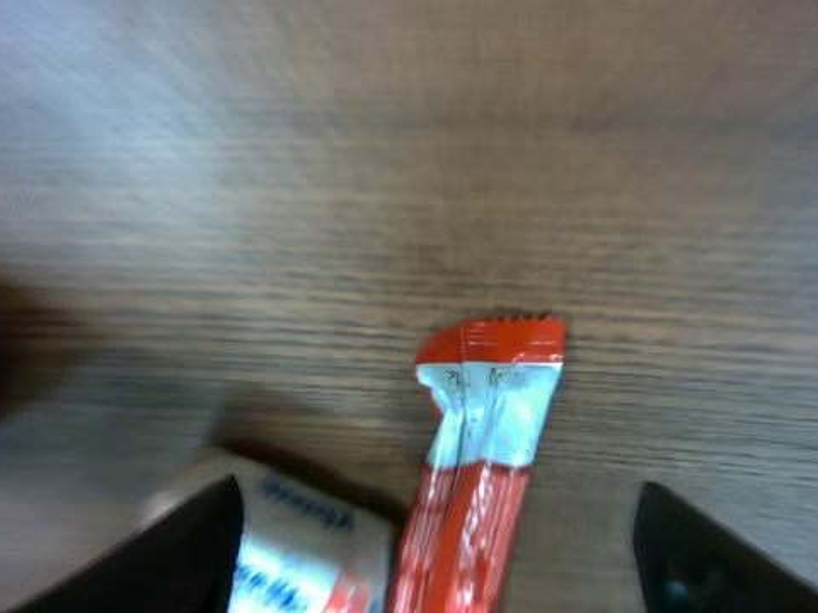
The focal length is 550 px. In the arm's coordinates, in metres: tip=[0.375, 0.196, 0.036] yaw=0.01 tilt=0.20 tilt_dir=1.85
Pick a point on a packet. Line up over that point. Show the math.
Packet: pixel (489, 389)
Going straight down, the gripper lands at: (443, 438)
Gap right in the image ≈ 0.010 m
Gap up in the image ≈ 0.012 m
Image right, in the arm's axes = (cos(yaw), sin(yaw)) = (cos(0.01), sin(0.01)) = (1.000, 0.010)
Image up, in the arm's axes = (-sin(yaw), cos(yaw)) = (-0.010, 1.000)
Move = gap right * image right + gap up * image up = 0.010 * (1.000, 0.010) + 0.012 * (-0.010, 1.000) = (0.010, 0.012) m
Target = tip + move = (0.375, 0.196) + (0.010, 0.012) = (0.385, 0.208) m
Distance to move = sqrt(0.010^2 + 0.012^2) = 0.016 m
Lined up already (within 0.02 m)? 0.016 < 0.02, so yes
